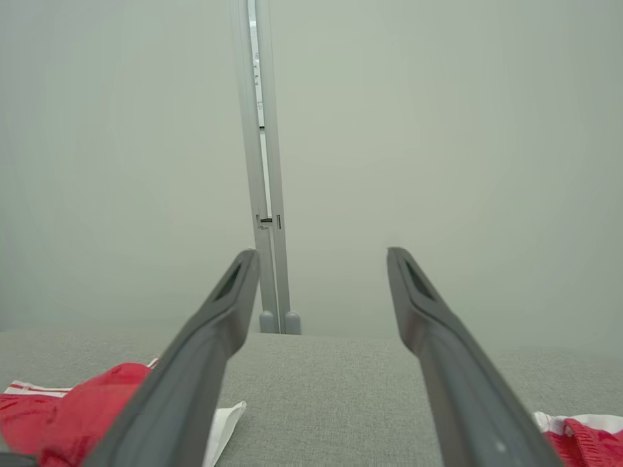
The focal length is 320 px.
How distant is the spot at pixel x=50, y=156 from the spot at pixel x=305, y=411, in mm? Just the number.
934
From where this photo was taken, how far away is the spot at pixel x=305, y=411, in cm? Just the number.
34.5
